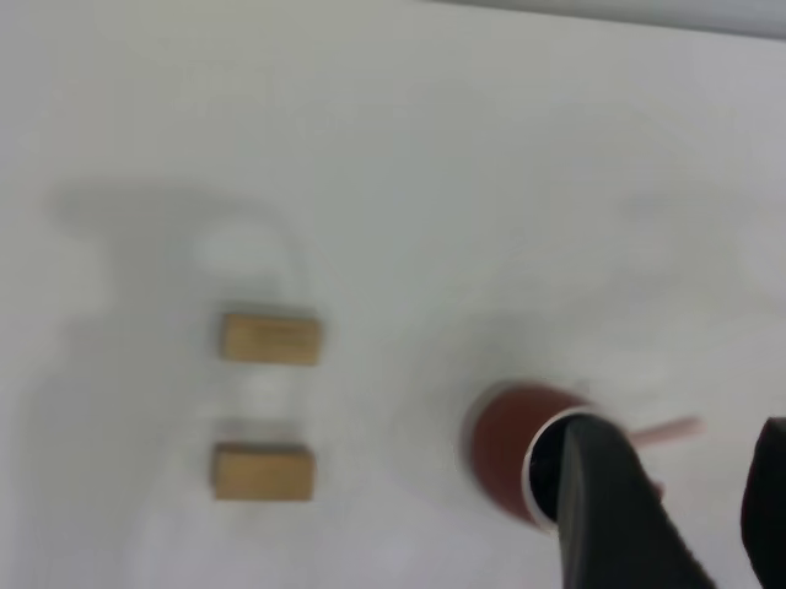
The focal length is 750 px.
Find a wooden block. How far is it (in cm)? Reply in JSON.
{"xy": [274, 340], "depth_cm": 47.7}
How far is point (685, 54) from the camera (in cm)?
57.6
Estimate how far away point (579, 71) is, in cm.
55.2
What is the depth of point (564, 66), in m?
0.549
